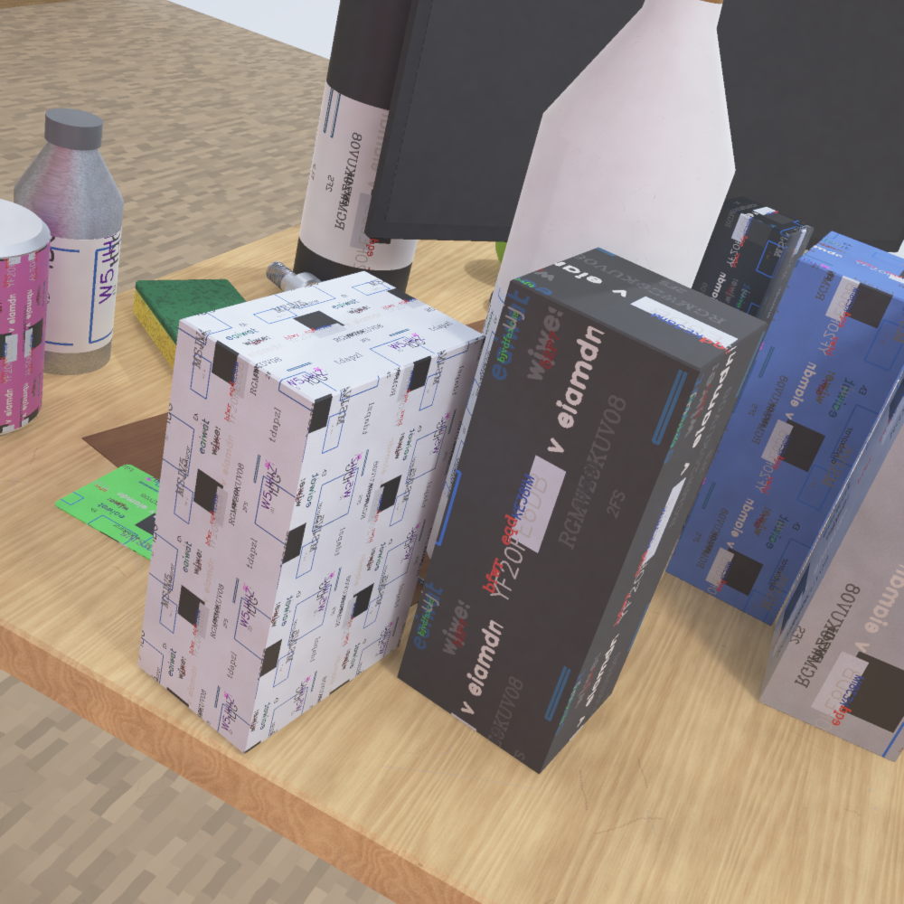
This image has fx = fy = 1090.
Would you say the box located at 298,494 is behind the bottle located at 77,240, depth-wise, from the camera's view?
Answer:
No
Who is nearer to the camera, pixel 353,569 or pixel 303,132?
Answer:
Pixel 353,569
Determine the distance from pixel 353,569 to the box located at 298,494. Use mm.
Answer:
About 71 mm
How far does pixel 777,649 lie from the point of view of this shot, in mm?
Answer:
About 553 mm
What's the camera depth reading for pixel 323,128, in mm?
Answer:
About 762 mm
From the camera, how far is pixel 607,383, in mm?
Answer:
About 388 mm
